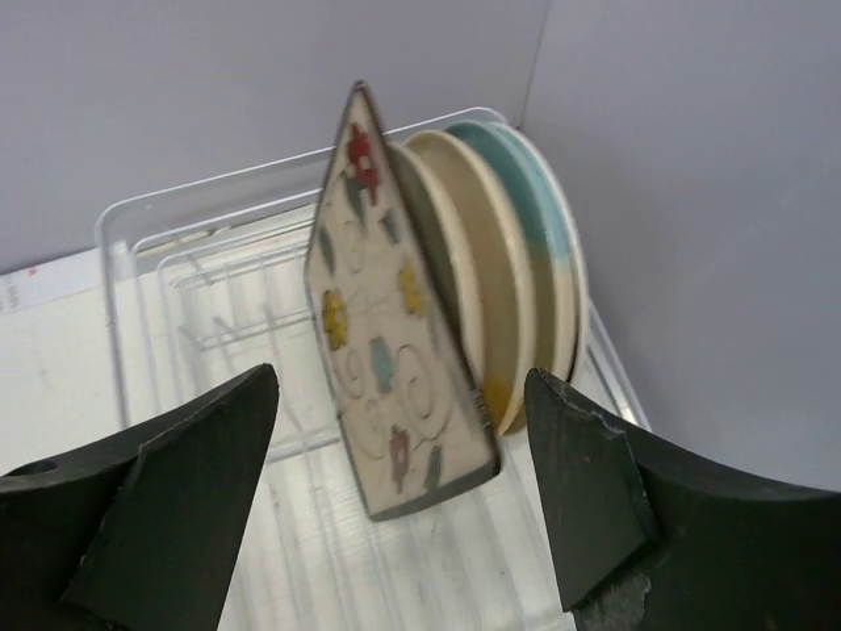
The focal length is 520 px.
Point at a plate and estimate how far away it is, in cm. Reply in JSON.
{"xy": [439, 229], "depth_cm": 26.1}
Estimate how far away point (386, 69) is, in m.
0.411
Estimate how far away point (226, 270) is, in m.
0.476
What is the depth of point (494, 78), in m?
0.454
